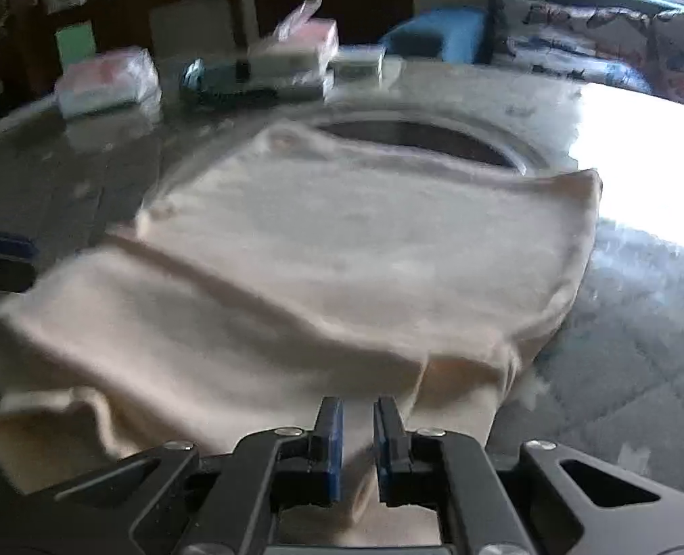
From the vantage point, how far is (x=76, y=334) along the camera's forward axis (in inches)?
8.40

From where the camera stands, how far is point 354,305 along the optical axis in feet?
0.816

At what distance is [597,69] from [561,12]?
1.088 ft

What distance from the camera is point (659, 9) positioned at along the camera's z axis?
1.473m

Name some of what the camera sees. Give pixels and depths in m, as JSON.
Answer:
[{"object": "dark tray", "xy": [219, 80], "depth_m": 0.545}]

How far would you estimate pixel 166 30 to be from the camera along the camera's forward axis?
7.746ft

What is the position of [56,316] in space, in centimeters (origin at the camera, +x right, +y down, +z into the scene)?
(-14.0, 1.8, 21.9)

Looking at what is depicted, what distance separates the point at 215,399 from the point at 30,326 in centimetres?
10.2

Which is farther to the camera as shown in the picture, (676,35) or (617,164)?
(676,35)

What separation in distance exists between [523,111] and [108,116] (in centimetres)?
47.1

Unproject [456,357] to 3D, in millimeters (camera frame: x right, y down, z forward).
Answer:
(45, 31, 192)

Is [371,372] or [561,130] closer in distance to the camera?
[371,372]

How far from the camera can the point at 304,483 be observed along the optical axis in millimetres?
92

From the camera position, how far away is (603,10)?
1.529 metres

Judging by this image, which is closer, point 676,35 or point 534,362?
point 534,362

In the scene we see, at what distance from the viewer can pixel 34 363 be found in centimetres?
19.7

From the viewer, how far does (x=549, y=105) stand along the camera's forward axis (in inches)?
18.70

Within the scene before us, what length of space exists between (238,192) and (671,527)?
337 mm
